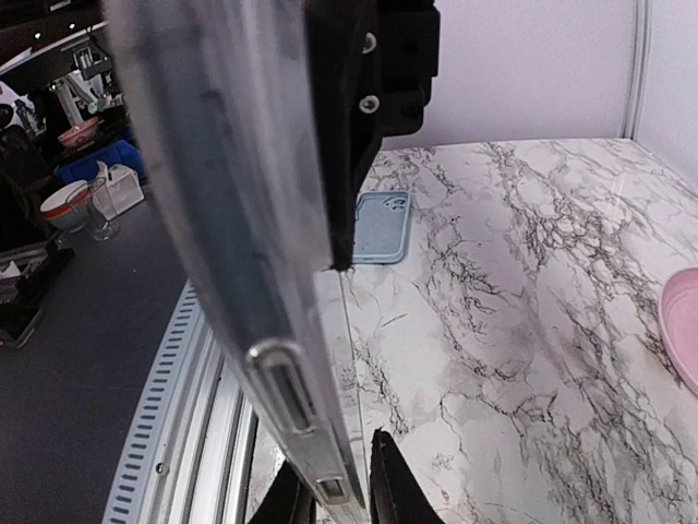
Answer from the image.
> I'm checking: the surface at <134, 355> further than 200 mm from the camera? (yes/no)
Yes
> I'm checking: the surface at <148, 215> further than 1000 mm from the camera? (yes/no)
No
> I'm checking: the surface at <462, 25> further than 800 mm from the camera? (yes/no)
No
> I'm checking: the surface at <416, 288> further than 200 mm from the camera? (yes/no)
Yes
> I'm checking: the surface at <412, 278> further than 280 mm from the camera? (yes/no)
Yes
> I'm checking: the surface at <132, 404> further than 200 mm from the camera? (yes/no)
Yes
